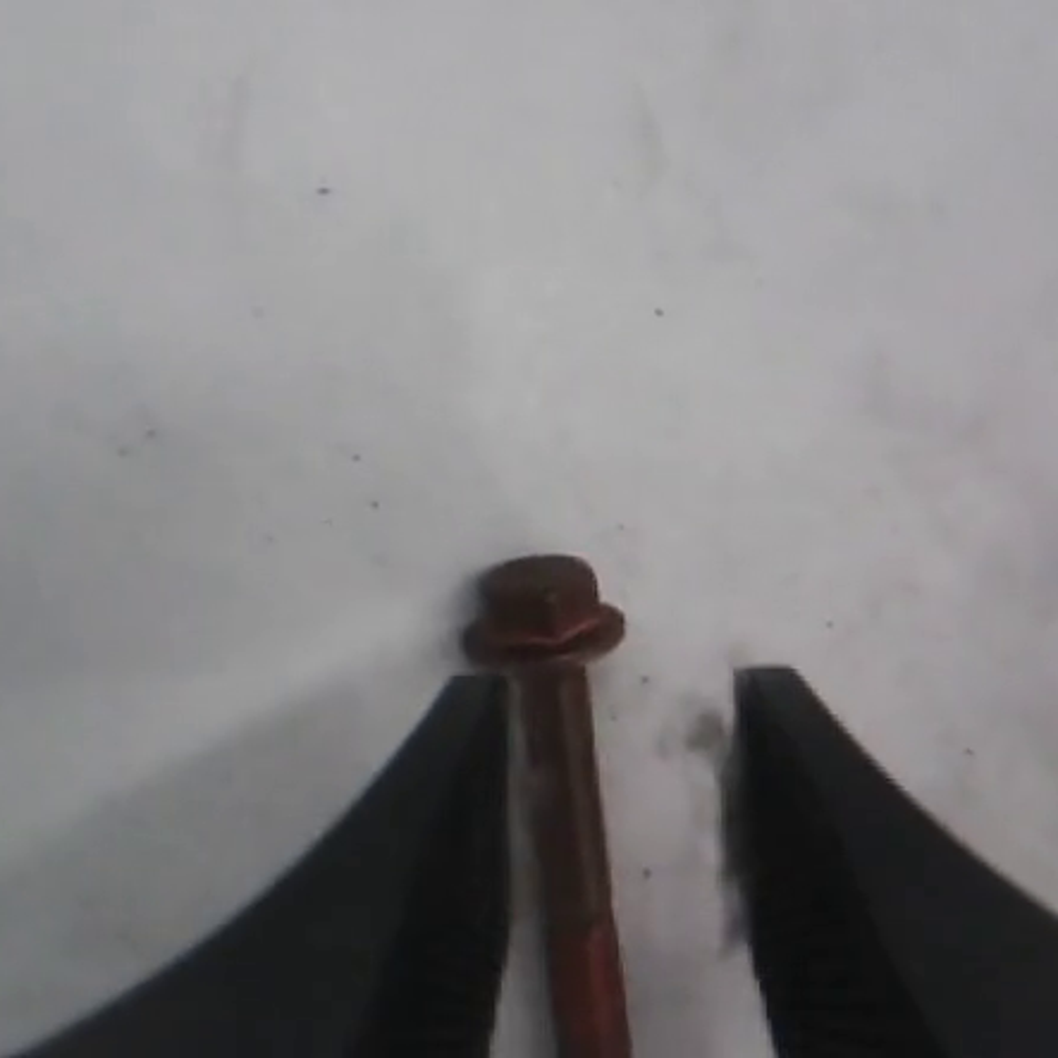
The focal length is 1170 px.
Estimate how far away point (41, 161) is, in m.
0.135
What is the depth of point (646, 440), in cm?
15.8
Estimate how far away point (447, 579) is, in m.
0.152
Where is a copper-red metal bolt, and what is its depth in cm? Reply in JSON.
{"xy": [548, 622], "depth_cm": 14.3}
